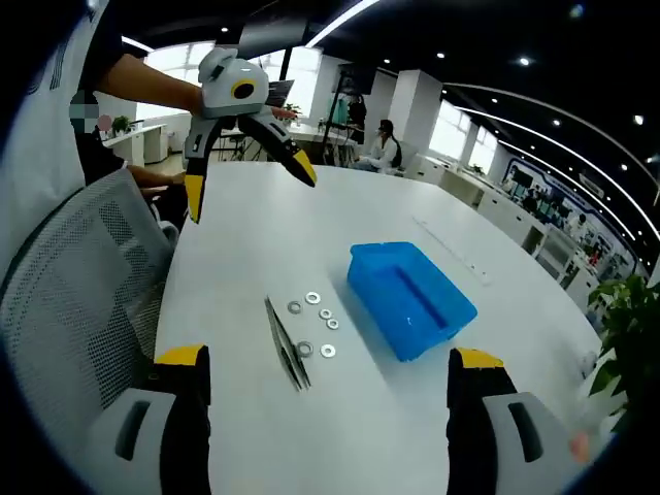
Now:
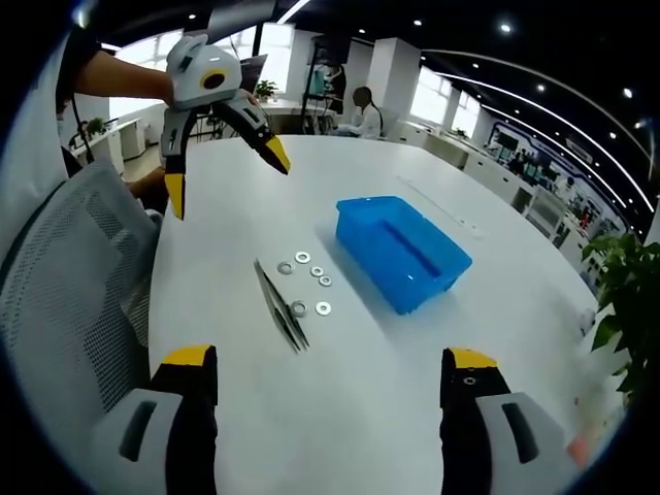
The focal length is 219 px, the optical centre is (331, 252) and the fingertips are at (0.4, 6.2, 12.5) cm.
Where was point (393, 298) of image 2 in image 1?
[397, 346]
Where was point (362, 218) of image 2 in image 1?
[375, 263]
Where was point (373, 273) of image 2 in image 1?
[380, 320]
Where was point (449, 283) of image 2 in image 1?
[453, 333]
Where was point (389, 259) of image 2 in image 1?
[397, 306]
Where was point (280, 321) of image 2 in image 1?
[286, 360]
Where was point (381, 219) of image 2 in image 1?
[393, 264]
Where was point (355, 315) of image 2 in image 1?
[358, 359]
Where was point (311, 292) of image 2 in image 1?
[318, 334]
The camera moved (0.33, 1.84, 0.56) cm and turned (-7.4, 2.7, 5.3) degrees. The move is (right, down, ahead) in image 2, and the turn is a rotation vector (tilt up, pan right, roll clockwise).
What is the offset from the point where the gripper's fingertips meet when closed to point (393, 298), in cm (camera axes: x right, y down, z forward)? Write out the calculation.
Match in image 1: (397, 346)
Lens distortion: too large to triangulate
Depth by eye ≈ 23.2 cm
Right of the camera ≈ 6.9 cm
Down from the camera ≈ 5.1 cm
From the fingertips = (right, down, depth) - fingertips = (6.9, 5.1, 23.2) - (0.4, 6.2, 12.5) = (6.5, -1.1, 10.7) cm
Between the fingers? no
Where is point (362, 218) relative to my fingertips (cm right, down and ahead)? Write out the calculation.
Match in image 1: (375, 263)
Lens distortion: small
With the camera's turn undone = (375, 263) rotated by (7.4, -2.7, -5.3) degrees = (364, 231)
Disparity in y = 231 - 218 = 13 px
Pixels from centre = 231 - 252 = -21 px
Depth = (focal length · move down - pixels from centre · move ahead) / disparity = (219 · 1.84 - (-21) · 0.56) / 13 = (402.96 - (-11.76)) / 13 = 414.72 / 13 = 31.9 cm
Right of the camera ≈ 4.6 cm
Down from the camera ≈ -5.1 cm
From the fingertips = (right, down, depth) - fingertips = (4.6, -5.1, 31.9) - (0.4, 6.2, 12.5) = (4.2, -11.3, 19.4) cm
Between the fingers? no
